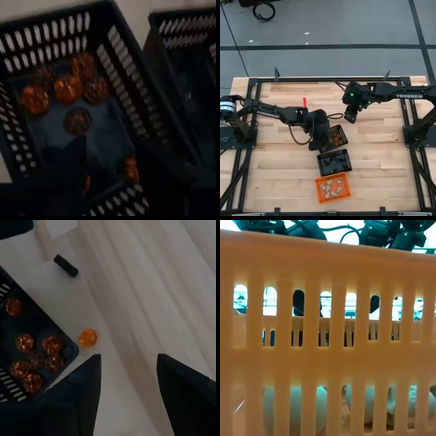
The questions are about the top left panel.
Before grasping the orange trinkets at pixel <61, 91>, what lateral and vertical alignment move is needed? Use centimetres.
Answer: left: 4.2 cm, then up: 1.2 cm
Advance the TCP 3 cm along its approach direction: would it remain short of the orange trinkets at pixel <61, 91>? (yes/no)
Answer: yes
